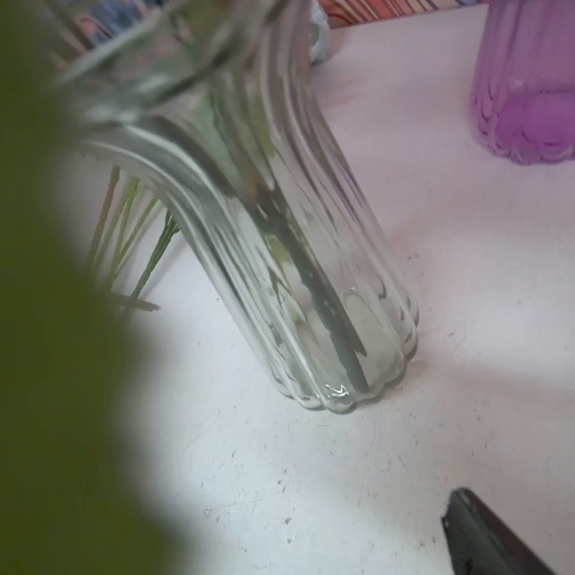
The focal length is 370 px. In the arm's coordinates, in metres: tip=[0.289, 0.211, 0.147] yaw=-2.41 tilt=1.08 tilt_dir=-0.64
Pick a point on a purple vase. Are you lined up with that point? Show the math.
Purple vase: pixel (555, 81)
Going straight down, the gripper lands at: (379, 535)
Offset right in the picture: about 0.146 m
Offset up in the picture: about 0.213 m
Picture right, in the arm's axes = (cos(yaw), sin(yaw)) = (cos(-2.41), sin(-2.41)) = (-0.744, -0.668)
Picture up, in the arm's axes = (-sin(yaw), cos(yaw)) = (0.668, -0.744)
Move = offset right * picture right + offset up * picture up = 0.146 * (-0.744, -0.668) + 0.213 * (0.668, -0.744) = (0.034, -0.256) m
New position = tip + move = (0.289, 0.211) + (0.034, -0.256) = (0.323, -0.045) m
Length of the move = sqrt(0.034^2 + (-0.256)^2) = 0.258 m
Lined up (within 0.02 m)? 0.258 >= 0.02, so no
